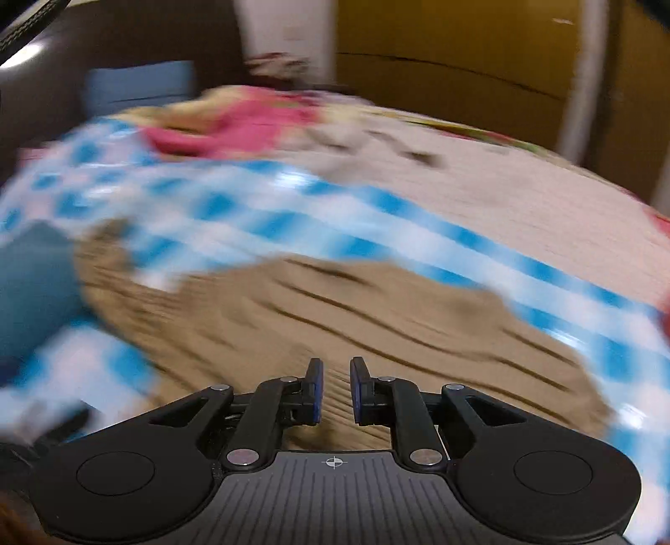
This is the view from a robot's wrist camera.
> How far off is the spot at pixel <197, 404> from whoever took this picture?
Somewhere near 7.6 cm.
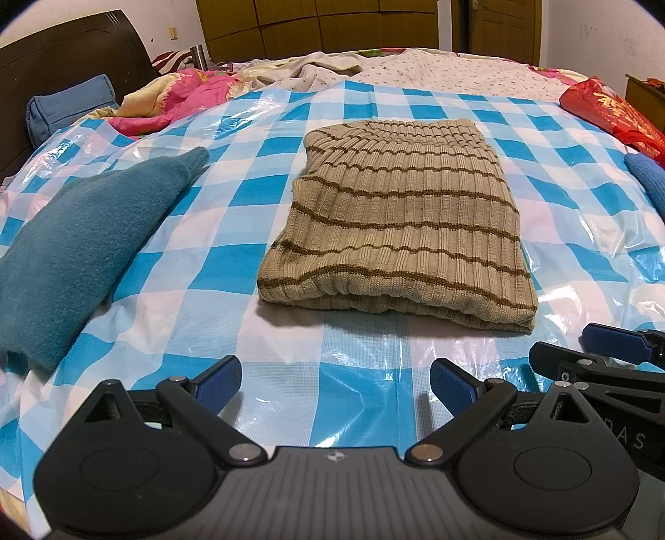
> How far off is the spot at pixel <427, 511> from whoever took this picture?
Somewhere near 4.3 cm.
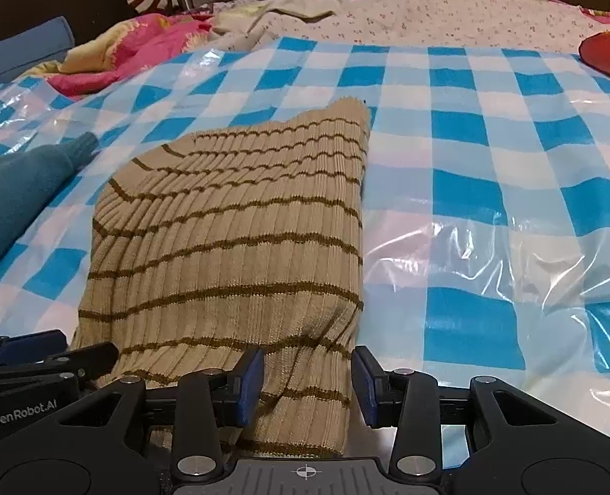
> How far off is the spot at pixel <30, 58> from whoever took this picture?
Somewhere near 72.4 cm.
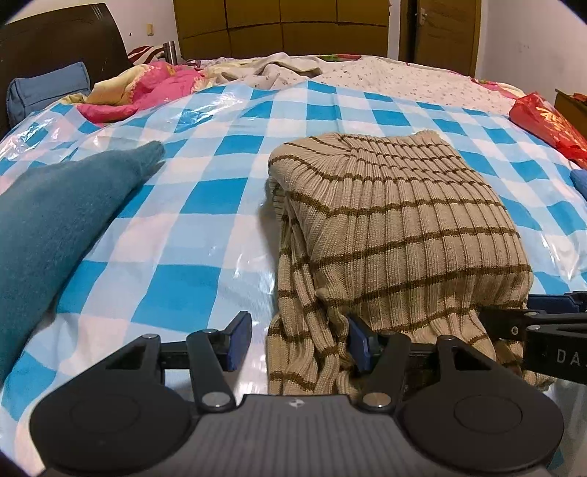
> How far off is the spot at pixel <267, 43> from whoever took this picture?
Somewhere near 158.3 cm.
